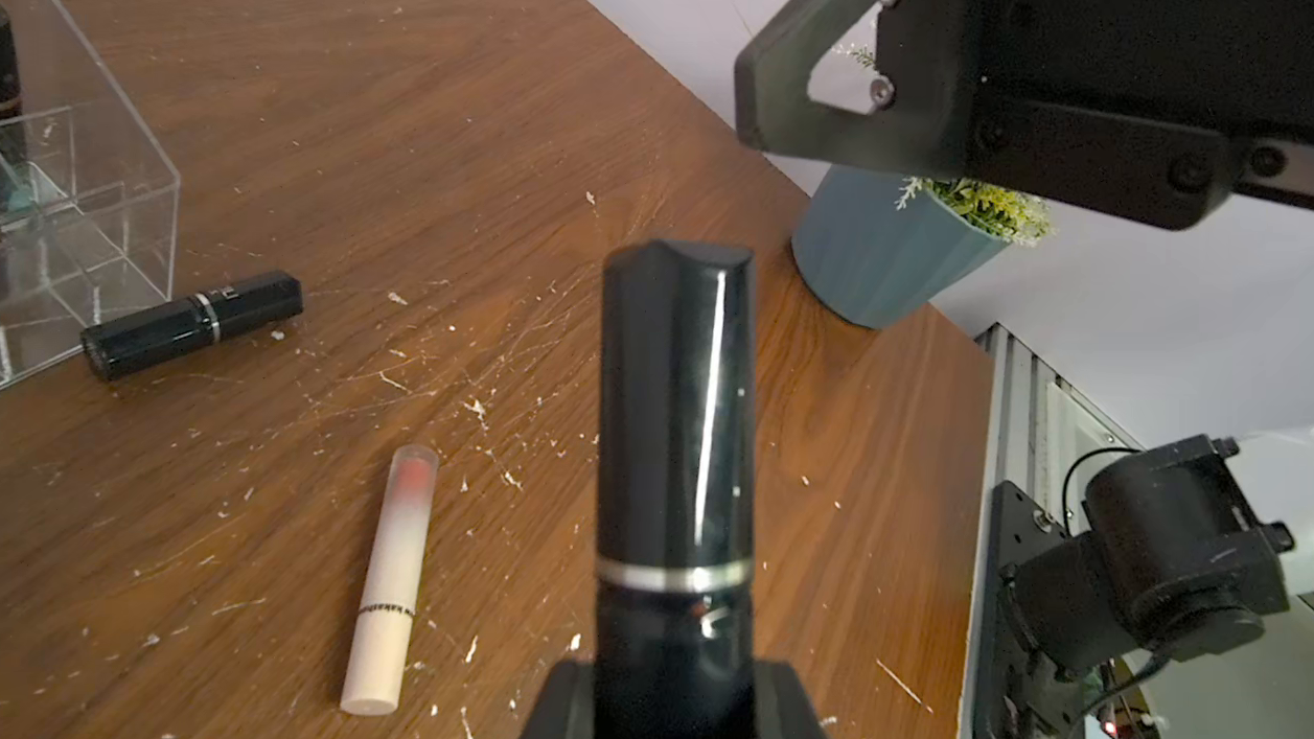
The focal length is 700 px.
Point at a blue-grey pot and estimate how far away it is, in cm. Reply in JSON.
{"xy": [876, 256], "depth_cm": 49.4}
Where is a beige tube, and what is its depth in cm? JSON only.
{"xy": [382, 639], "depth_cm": 24.3}
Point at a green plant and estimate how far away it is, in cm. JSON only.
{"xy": [1001, 212], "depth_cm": 46.7}
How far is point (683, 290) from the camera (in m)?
0.085
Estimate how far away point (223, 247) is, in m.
0.322
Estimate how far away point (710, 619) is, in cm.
8.2
